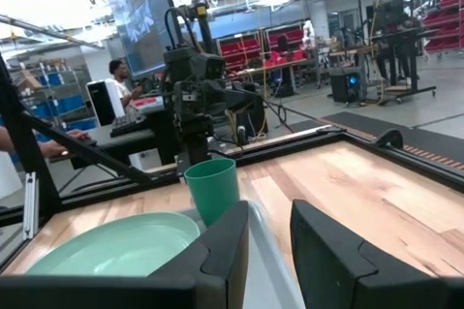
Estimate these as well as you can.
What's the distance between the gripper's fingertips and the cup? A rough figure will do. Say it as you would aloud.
thirty-five centimetres
